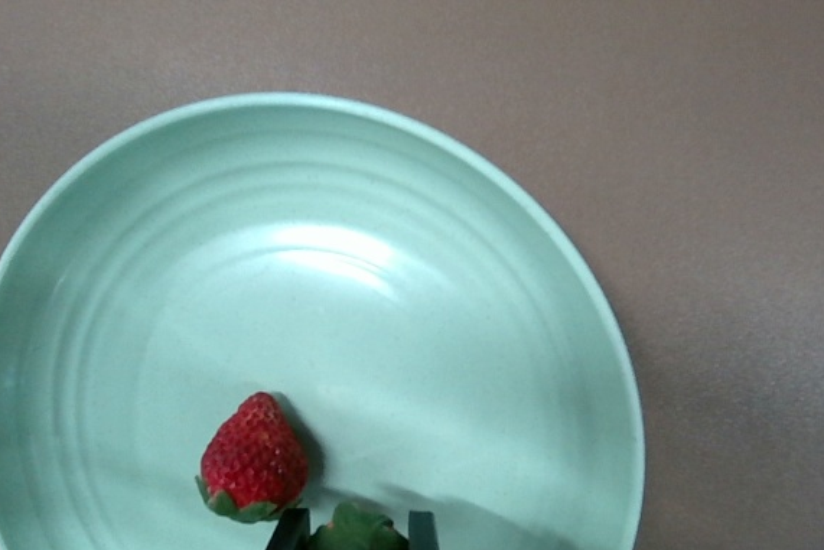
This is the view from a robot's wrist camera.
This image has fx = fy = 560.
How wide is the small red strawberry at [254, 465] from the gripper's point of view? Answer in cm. 3
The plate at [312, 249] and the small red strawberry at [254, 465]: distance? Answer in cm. 7
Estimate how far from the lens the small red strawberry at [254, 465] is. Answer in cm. 16
